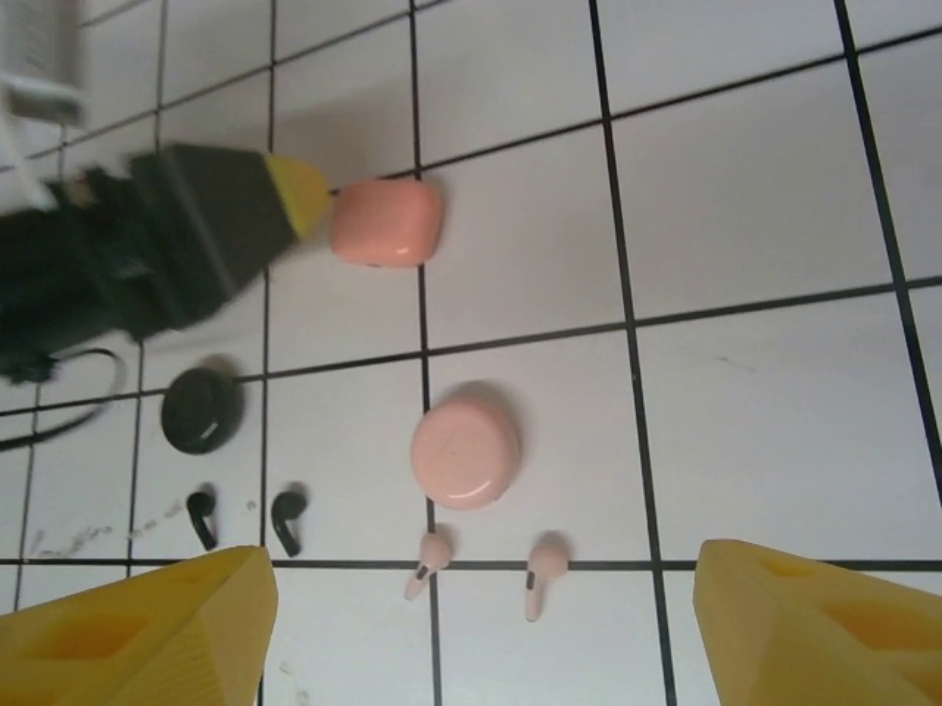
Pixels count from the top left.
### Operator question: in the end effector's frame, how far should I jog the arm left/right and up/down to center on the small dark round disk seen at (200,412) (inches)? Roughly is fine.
Left 6 in / down 4 in.

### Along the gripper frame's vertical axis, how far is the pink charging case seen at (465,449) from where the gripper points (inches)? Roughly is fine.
Down 3 in.

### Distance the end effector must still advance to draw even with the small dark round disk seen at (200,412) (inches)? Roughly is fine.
8 in.

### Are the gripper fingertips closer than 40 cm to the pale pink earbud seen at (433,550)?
Yes.

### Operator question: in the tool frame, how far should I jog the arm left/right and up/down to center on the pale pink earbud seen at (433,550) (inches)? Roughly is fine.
Left 1 in / down 5 in.

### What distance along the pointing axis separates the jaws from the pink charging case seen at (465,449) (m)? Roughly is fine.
0.14 m.

